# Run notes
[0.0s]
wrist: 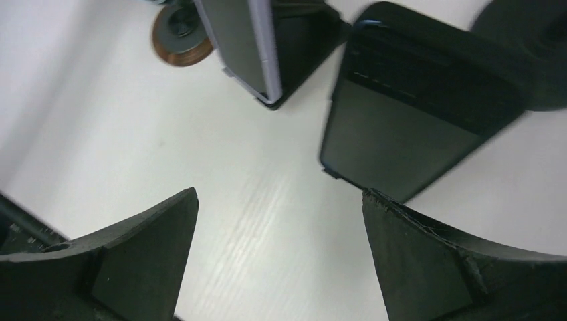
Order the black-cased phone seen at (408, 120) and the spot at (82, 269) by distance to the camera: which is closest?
the spot at (82, 269)
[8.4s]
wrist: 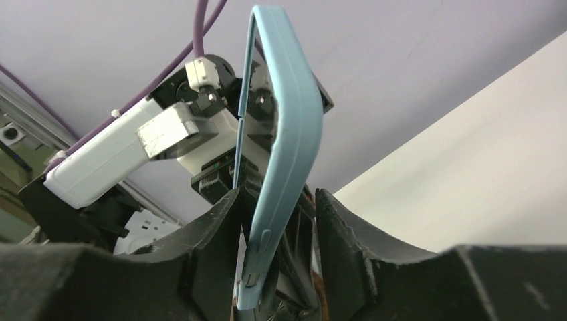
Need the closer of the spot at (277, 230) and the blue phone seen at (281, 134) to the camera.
the blue phone seen at (281, 134)
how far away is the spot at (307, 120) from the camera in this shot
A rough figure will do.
79 mm
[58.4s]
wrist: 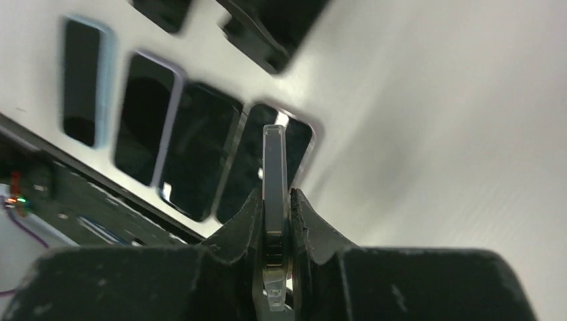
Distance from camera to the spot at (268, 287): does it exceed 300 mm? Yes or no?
no
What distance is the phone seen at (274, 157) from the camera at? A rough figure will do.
134 mm
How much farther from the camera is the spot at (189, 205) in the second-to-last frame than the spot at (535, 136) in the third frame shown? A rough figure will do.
536 mm
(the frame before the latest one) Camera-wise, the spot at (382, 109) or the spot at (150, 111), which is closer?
the spot at (150, 111)
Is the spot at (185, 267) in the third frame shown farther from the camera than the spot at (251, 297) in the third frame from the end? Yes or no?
no
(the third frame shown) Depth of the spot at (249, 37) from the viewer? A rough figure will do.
259 mm
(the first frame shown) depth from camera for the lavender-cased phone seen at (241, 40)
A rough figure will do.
214 mm
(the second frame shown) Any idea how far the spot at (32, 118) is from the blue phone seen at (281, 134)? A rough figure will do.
749 mm
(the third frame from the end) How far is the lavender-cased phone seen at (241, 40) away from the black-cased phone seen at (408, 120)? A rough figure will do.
138 mm
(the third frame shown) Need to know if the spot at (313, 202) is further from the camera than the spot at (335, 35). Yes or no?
yes
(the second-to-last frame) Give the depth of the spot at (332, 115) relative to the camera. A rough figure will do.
672 mm
